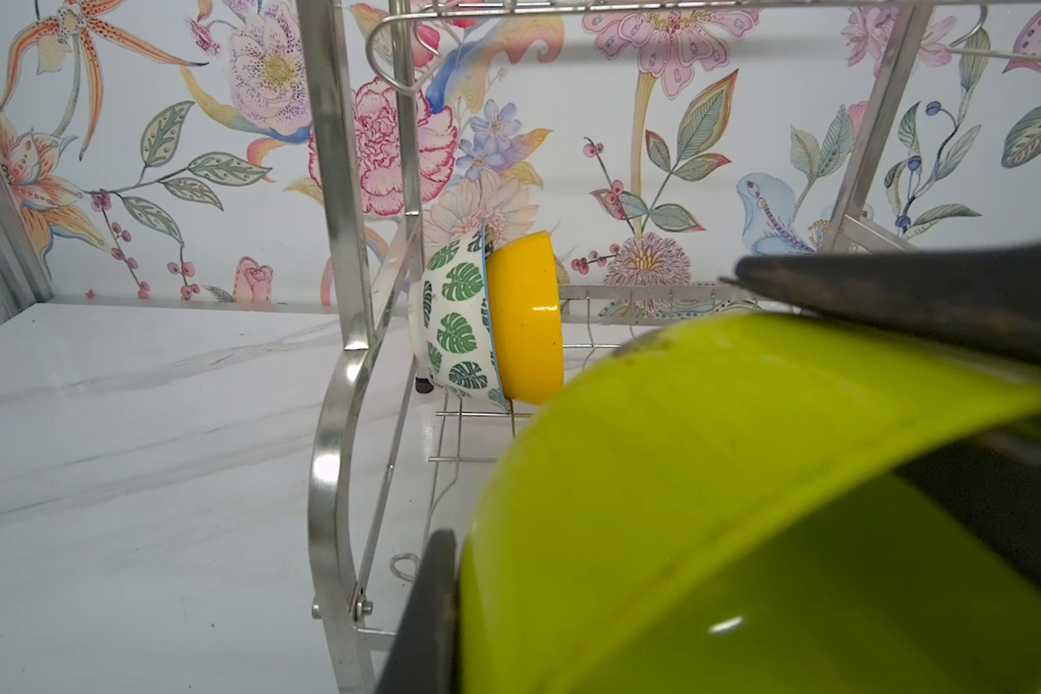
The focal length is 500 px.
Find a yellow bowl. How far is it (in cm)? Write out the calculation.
Pixel: (524, 301)
Endpoints: (492, 324), (560, 317)
Span in the image = sqrt((560 - 492)^2 + (324 - 317)^2) = 68 px
Real span: about 3.9 cm
Depth = focal length * real span / span in the image = 500 * 3.9 / 68 = 28.7 cm
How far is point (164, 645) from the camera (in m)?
0.260
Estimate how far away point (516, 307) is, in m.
0.287
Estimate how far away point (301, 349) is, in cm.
48.3
